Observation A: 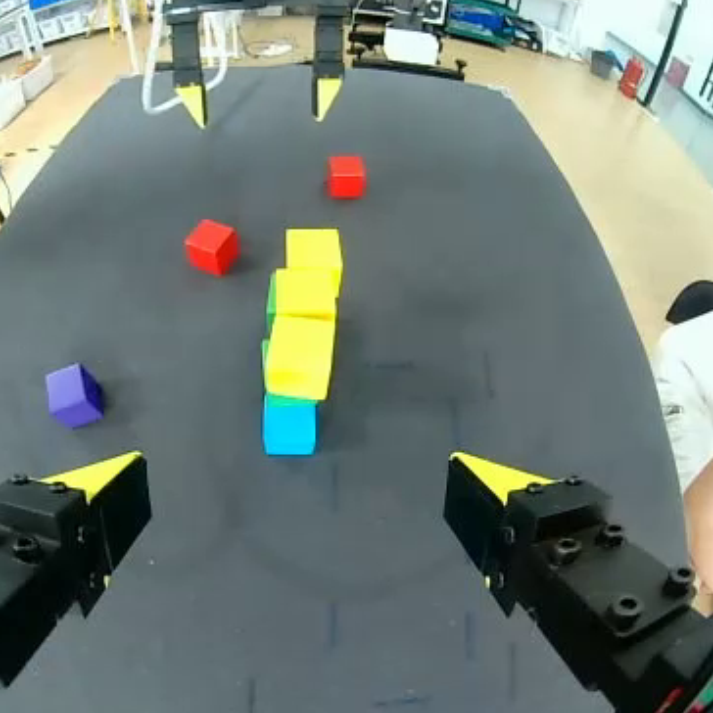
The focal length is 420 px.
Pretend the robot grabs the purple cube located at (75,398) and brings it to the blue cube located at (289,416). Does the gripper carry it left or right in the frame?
Right

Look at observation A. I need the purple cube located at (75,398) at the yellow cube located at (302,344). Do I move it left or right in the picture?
Right

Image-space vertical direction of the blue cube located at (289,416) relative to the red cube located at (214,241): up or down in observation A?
Down

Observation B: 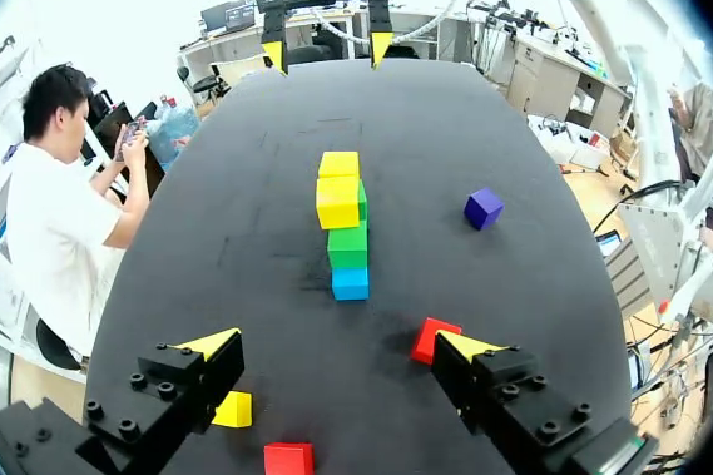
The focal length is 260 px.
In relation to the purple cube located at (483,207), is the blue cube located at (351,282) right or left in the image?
Left

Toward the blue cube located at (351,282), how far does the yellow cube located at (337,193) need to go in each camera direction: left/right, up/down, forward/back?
11 mm to the right / 70 mm down / 21 mm forward

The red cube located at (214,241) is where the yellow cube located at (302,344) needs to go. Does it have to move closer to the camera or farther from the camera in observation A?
Farther

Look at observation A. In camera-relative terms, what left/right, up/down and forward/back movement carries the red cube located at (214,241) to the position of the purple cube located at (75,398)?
76 mm to the left / 111 mm down / 83 mm back

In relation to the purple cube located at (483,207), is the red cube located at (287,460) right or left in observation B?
Left

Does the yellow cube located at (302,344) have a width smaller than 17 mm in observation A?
Nope

